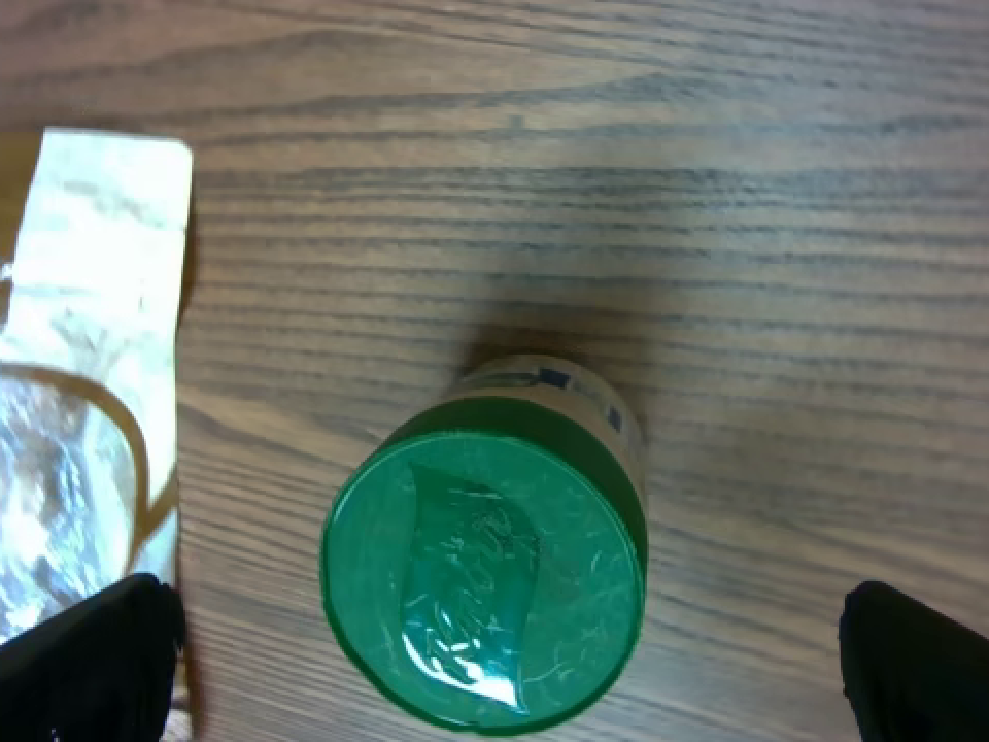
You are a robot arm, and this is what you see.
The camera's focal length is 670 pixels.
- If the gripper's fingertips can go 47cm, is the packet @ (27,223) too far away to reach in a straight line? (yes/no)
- No.
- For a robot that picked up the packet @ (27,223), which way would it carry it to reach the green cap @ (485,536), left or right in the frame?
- Right.
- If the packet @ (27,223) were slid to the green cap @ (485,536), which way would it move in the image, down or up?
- Down.
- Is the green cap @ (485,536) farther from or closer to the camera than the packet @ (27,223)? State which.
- Closer.
